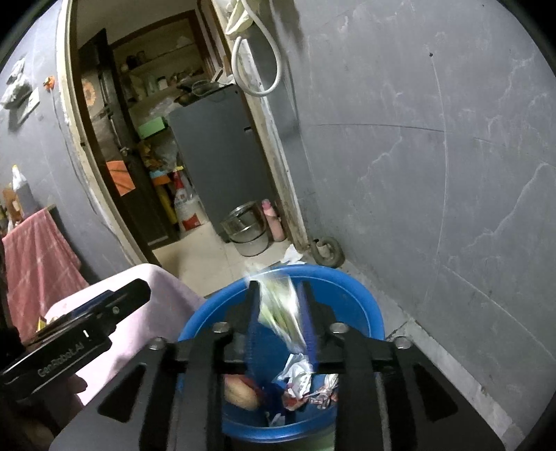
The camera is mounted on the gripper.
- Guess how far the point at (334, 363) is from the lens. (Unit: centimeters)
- It's about 6.6 centimetres away.
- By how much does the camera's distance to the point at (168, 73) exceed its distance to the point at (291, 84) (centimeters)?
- I'd say 75.9 centimetres.
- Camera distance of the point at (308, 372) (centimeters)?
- The camera is 37.9 centimetres from the point at (308, 372).
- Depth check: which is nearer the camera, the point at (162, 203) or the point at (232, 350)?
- The point at (232, 350) is the nearer one.
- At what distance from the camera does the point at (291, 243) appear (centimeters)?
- I'd estimate 110.0 centimetres.
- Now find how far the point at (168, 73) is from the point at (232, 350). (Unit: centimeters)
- About 224.8 centimetres apart.
